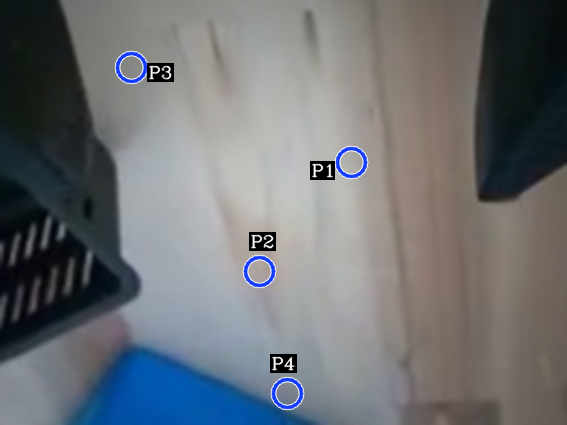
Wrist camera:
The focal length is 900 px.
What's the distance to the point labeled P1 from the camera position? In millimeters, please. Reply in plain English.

274 mm.

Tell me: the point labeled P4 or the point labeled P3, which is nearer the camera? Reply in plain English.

The point labeled P3, it seems.

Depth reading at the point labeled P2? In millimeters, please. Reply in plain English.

Roughly 305 mm.

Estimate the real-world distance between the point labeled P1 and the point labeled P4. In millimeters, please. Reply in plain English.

About 111 mm.

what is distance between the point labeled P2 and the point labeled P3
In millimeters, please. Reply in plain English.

I get 81 mm.

